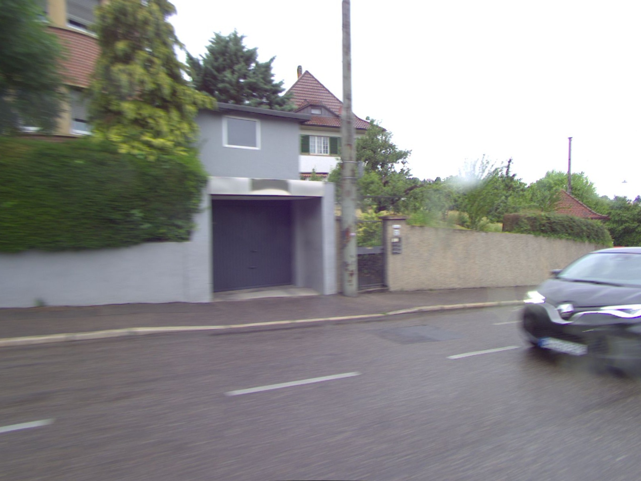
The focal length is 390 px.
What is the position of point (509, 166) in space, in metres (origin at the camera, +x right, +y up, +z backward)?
(11.14, 4.15, -23.23)

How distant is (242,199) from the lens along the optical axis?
10.1 meters

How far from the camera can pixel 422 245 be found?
11572mm

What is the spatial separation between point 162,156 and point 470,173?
11.7m

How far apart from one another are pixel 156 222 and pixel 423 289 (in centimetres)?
713

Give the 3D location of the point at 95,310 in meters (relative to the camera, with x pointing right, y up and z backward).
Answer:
(-4.06, -1.22, -7.11)

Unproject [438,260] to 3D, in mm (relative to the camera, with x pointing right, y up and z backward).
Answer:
(3578, -579, -11926)

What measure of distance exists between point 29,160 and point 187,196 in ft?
8.64

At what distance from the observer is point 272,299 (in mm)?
8696

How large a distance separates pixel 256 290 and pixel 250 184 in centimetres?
245

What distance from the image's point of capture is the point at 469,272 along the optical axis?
12703mm

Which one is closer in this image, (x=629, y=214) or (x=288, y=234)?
(x=288, y=234)

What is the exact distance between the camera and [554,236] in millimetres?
15253

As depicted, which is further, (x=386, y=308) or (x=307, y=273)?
(x=307, y=273)

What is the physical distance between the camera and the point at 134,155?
7.64 meters

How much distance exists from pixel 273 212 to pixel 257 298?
2.73 metres

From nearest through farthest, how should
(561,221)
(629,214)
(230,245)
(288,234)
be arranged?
(230,245) < (288,234) < (561,221) < (629,214)

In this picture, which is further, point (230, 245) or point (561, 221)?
point (561, 221)

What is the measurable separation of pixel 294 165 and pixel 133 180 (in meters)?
4.89

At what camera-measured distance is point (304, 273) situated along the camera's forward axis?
35.0 ft

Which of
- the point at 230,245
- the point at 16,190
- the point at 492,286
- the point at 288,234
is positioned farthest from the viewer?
the point at 492,286

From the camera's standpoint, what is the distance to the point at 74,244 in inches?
280

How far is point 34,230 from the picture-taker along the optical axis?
22.1 ft
